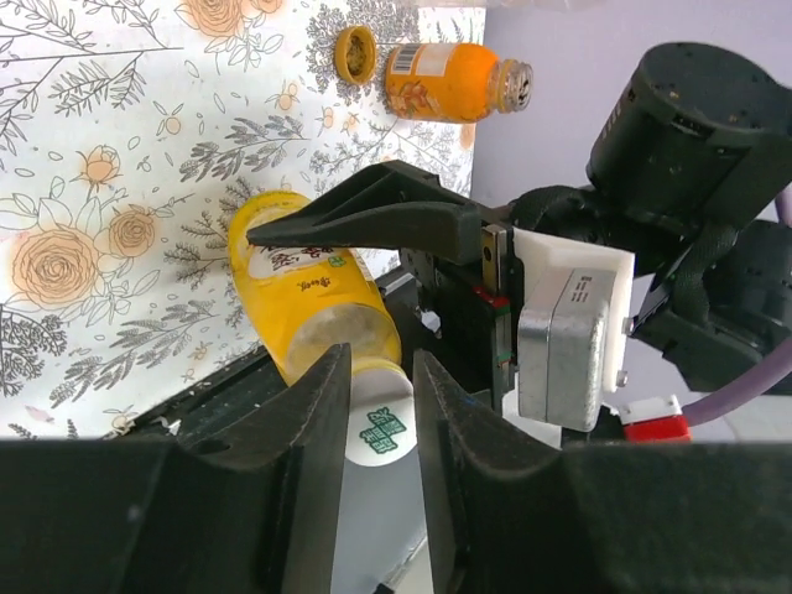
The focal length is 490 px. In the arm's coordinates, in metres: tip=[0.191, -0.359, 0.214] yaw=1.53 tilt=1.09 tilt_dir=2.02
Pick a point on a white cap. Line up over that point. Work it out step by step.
White cap: at (380, 438)
Where the gripper would land: (52, 252)
Offset right in the image ≈ -0.009 m (measured parallel to the ground, though from here the point appears right of the landing spot)
Offset up in the image ≈ -0.022 m
Image right, in the arm's axes = (cos(yaw), sin(yaw)) = (cos(1.53), sin(1.53)) = (0.041, 0.999)
Image up, in the arm's axes = (-sin(yaw), cos(yaw)) = (-0.999, 0.041)
Move = offset right × image right + offset up × image up = -0.009 × (0.041, 0.999) + (-0.022) × (-0.999, 0.041) = (0.022, -0.010) m
Target = tip + move = (0.191, -0.359) + (0.022, -0.010) = (0.213, -0.369) m
Distance to move = √(0.022² + (-0.010)²) = 0.024 m
Already lined up (within 0.02 m)? 0.024 ≥ 0.02, so no
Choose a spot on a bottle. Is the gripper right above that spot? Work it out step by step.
Bottle: at (309, 300)
Where the gripper would land: (52, 252)
Offset right in the image ≈ 0.024 m
Offset up in the image ≈ -0.002 m
Image right, in the arm's axes = (cos(yaw), sin(yaw)) = (cos(1.53), sin(1.53)) = (0.041, 0.999)
Image up, in the arm's axes = (-sin(yaw), cos(yaw)) = (-0.999, 0.041)
Move = offset right × image right + offset up × image up = 0.024 × (0.041, 0.999) + (-0.002) × (-0.999, 0.041) = (0.003, 0.024) m
Target = tip + move = (0.191, -0.359) + (0.003, 0.024) = (0.194, -0.335) m
Distance to move = √(0.003² + 0.024²) = 0.024 m
Lined up (within 0.02 m)? 0.024 ≥ 0.02, so no
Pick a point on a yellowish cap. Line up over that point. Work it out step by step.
Yellowish cap: at (355, 46)
Where the gripper would land: (52, 252)
Offset right in the image ≈ 0.244 m
Offset up in the image ≈ 0.096 m
Image right, in the arm's axes = (cos(yaw), sin(yaw)) = (cos(1.53), sin(1.53)) = (0.041, 0.999)
Image up, in the arm's axes = (-sin(yaw), cos(yaw)) = (-0.999, 0.041)
Move = offset right × image right + offset up × image up = 0.244 × (0.041, 0.999) + 0.096 × (-0.999, 0.041) = (-0.086, 0.248) m
Target = tip + move = (0.191, -0.359) + (-0.086, 0.248) = (0.105, -0.111) m
Distance to move = √((-0.086)² + 0.248²) = 0.262 m
Already lined up (within 0.02 m)? 0.262 ≥ 0.02, so no
